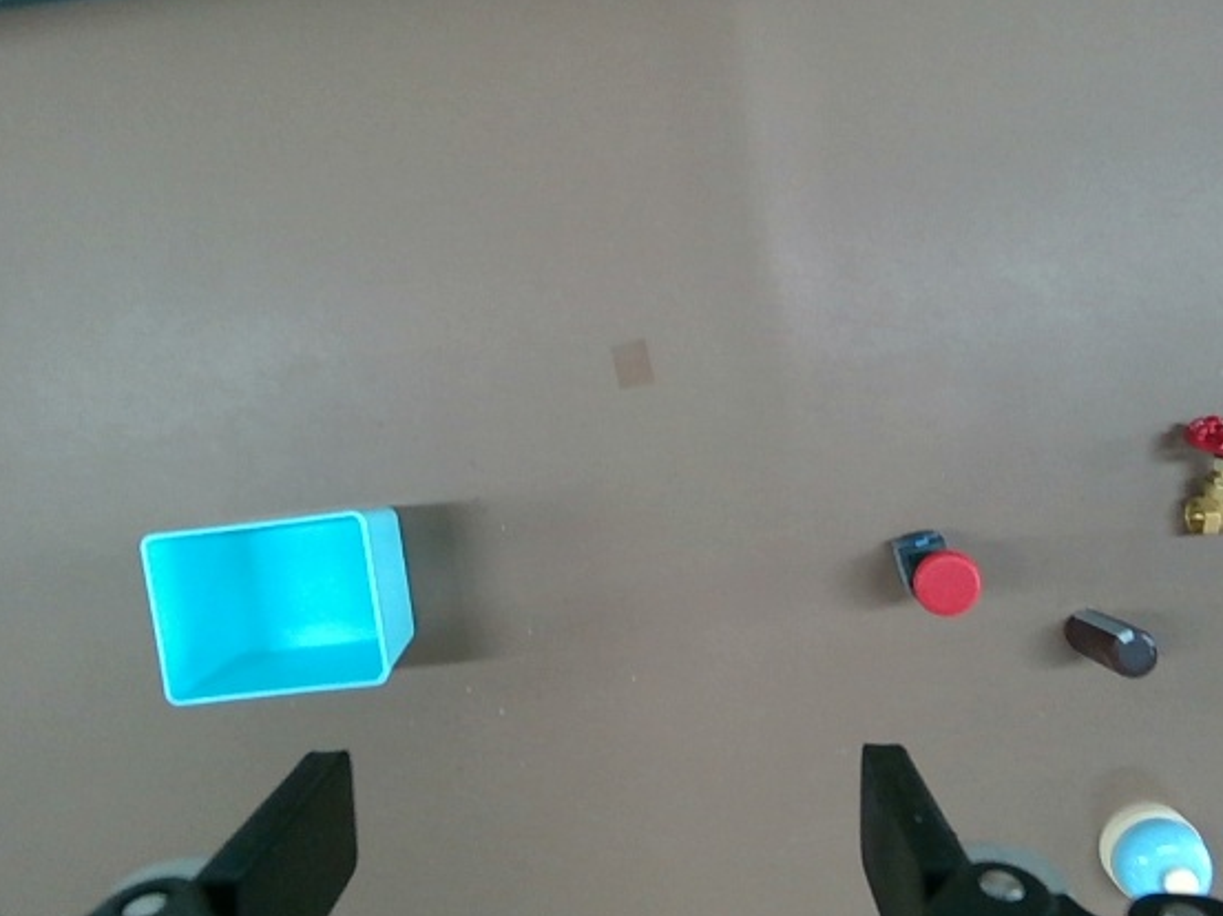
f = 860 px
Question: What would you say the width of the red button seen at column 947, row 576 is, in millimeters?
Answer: Somewhere near 38 millimeters.

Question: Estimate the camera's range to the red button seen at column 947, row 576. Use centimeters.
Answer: Estimated at 49.4 centimeters.

